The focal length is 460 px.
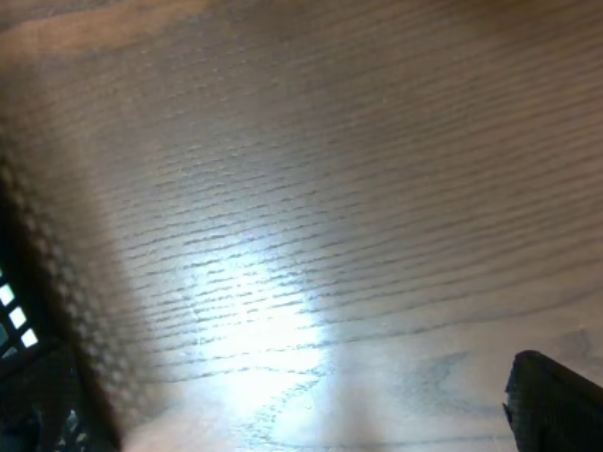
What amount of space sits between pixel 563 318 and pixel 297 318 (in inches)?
5.10

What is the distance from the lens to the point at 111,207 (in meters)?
0.215

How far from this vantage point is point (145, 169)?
0.208m

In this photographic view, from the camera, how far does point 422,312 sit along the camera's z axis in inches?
9.00

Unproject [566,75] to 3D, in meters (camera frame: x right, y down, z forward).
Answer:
(0.109, -0.062, 0.189)

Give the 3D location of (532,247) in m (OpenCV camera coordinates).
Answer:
(0.106, 0.010, 0.215)

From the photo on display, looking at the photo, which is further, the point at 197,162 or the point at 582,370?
the point at 582,370

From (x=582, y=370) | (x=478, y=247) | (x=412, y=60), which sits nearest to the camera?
(x=412, y=60)

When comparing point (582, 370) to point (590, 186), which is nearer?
point (590, 186)

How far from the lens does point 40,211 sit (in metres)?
0.217

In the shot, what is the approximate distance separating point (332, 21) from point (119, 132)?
10.4cm

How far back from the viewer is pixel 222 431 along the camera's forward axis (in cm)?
25.8

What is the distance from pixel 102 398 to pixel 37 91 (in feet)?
0.542

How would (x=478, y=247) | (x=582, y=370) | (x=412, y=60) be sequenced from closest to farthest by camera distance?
(x=412, y=60)
(x=478, y=247)
(x=582, y=370)

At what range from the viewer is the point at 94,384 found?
0.819ft

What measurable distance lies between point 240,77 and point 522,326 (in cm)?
17.9

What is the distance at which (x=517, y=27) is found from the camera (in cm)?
18.4

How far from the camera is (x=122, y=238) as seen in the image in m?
0.220

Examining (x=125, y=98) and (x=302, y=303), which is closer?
(x=125, y=98)

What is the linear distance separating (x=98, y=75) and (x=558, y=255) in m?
0.222

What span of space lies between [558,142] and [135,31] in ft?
0.608

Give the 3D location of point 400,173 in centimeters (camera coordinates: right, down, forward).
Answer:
(4.4, -2.3, 20.5)

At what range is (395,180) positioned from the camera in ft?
0.677
